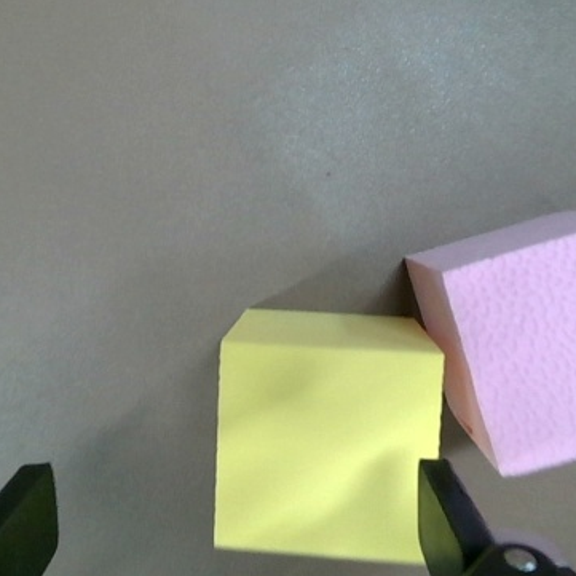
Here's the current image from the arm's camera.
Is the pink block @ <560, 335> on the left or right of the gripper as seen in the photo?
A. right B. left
A
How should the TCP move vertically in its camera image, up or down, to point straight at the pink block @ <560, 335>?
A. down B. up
B
